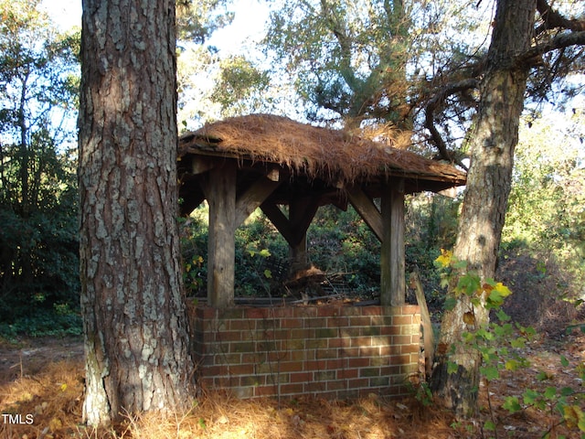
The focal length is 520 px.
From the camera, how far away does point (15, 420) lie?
3898 mm

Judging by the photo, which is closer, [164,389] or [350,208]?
[164,389]

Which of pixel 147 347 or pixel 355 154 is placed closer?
pixel 147 347

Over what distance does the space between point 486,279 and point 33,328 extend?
382 inches

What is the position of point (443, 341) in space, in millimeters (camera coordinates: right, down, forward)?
(1524, 1230, 5215)

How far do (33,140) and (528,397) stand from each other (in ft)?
36.8

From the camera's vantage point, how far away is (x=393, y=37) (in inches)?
427

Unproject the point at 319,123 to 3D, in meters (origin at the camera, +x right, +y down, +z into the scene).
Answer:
(0.61, -2.18, 11.71)

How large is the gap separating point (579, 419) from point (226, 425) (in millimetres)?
2502

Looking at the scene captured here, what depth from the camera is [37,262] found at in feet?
36.9

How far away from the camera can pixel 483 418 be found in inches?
205

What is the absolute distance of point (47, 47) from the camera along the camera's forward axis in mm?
12031

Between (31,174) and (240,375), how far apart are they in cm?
859

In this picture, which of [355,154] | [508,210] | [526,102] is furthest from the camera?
[508,210]

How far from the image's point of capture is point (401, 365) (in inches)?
229

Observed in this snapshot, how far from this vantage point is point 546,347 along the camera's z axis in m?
10.0

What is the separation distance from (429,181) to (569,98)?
125 inches

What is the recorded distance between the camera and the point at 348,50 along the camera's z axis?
1541 centimetres

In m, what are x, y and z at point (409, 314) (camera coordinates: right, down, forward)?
(1.34, 1.08, 5.89)

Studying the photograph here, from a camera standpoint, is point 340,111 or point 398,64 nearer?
point 398,64

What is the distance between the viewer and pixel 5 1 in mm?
12070

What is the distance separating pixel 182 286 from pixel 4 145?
30.0 ft

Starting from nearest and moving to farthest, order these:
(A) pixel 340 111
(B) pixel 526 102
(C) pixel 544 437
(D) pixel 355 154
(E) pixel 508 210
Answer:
(C) pixel 544 437 → (D) pixel 355 154 → (B) pixel 526 102 → (A) pixel 340 111 → (E) pixel 508 210
